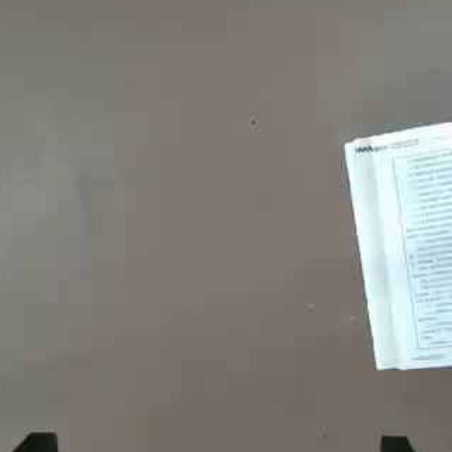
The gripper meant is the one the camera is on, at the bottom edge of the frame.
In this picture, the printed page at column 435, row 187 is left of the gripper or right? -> Hmm, right.
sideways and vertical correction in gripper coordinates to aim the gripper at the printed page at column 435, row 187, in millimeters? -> Move the gripper 175 millimeters right and 77 millimeters up.
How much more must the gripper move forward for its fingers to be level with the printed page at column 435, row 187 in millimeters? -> 373 millimeters or so.
